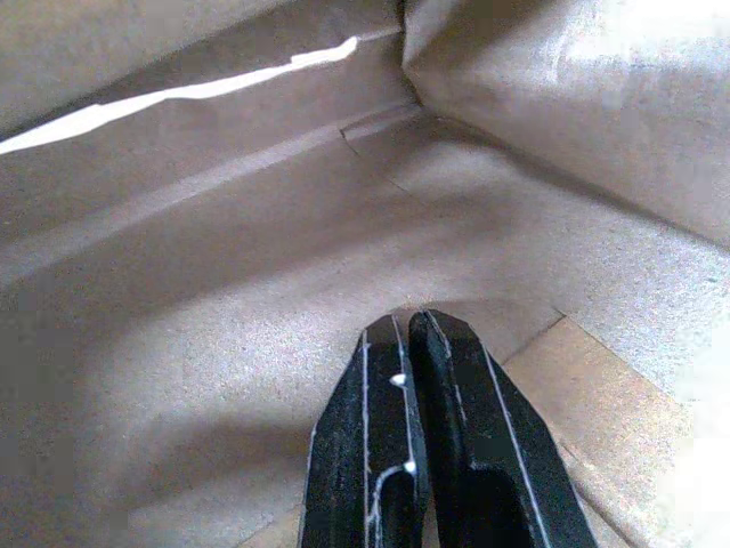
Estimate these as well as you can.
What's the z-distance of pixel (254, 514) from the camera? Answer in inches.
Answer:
3.2
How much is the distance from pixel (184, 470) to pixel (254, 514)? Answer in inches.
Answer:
0.7
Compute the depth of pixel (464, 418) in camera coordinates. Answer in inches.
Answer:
2.6
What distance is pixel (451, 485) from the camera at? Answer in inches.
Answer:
2.6
